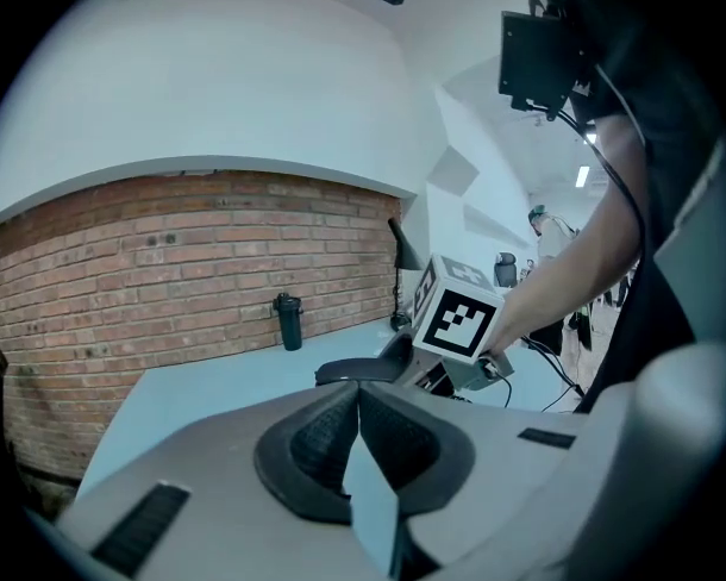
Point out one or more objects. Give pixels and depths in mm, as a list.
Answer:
- handset [357, 370]: 216 mm

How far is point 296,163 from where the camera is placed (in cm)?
50.8

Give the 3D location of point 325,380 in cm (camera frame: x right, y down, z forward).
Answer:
(-4.9, 11.8, 21.8)

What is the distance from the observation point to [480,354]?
18.0 cm

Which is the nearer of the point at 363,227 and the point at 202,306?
the point at 202,306

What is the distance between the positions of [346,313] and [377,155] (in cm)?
73.3

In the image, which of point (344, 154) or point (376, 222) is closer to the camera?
point (344, 154)

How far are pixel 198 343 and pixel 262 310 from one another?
0.268 metres

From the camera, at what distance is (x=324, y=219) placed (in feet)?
2.366

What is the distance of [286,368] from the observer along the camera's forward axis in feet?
1.647

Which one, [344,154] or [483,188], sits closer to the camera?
[344,154]

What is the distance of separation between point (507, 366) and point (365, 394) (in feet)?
0.633

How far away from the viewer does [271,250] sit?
2.019 feet

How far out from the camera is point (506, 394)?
33.5 centimetres

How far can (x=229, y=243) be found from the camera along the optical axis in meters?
0.525

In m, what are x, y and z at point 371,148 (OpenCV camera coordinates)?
(0.041, -0.615, 0.655)

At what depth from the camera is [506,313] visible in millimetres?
171

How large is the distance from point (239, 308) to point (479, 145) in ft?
7.740
